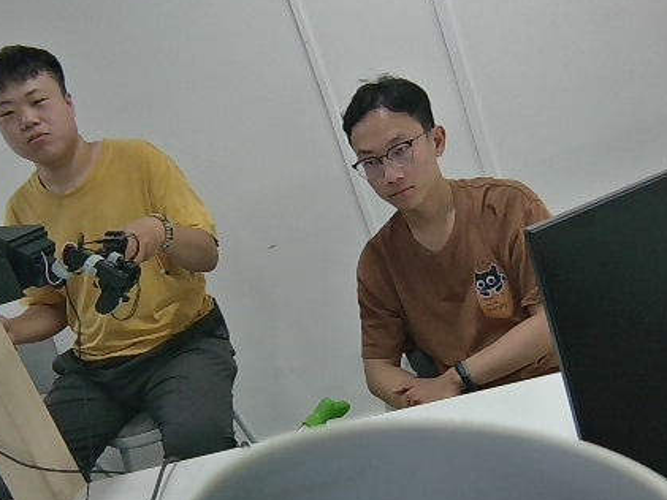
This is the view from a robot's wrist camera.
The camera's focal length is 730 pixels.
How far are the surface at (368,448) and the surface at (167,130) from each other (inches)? I'd say 99.0 in.
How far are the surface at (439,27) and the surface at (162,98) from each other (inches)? I'd say 37.4 in.
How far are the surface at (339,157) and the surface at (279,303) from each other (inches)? I'd say 23.0 in.
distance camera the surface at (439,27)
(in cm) Around 231.0 cm.
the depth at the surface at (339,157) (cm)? 247.9 cm or so.
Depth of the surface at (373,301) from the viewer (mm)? That's 1660 mm.
